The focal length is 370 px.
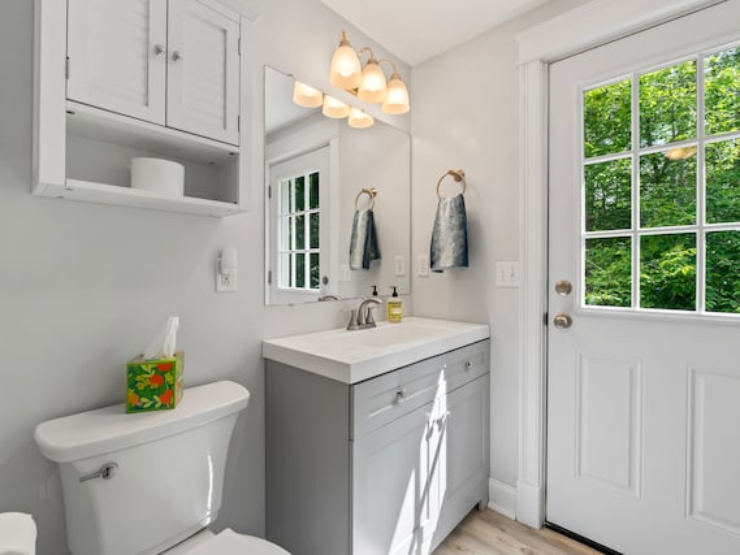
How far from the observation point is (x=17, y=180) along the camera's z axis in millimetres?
999

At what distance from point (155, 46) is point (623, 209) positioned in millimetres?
1708

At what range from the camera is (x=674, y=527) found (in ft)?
4.44

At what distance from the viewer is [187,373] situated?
1280 mm

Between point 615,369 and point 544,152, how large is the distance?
0.97m

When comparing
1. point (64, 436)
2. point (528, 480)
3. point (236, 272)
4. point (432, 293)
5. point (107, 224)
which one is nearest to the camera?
point (64, 436)

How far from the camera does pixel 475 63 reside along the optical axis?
188 cm

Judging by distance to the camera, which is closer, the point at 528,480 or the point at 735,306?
the point at 735,306

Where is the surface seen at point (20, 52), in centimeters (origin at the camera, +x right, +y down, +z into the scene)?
(-91, -58, 101)

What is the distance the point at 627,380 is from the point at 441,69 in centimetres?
176

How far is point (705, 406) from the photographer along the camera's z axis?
1285 mm

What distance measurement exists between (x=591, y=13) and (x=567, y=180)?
2.14 ft

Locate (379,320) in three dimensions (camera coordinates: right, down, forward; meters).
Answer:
(0.05, 0.23, 2.00)

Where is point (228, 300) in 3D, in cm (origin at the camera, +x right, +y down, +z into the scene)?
(-52, 9, 139)

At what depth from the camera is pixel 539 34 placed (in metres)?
1.62

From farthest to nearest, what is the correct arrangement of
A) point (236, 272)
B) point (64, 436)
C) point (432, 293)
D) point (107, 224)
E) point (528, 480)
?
point (432, 293) > point (528, 480) > point (236, 272) > point (107, 224) > point (64, 436)

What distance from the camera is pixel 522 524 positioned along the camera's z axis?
1.68 m

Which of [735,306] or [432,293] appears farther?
[432,293]

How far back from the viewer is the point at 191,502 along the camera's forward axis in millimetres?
1084

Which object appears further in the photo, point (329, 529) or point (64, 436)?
point (329, 529)

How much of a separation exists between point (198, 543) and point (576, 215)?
5.85 ft

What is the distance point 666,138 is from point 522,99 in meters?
0.60

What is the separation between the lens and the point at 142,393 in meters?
1.04
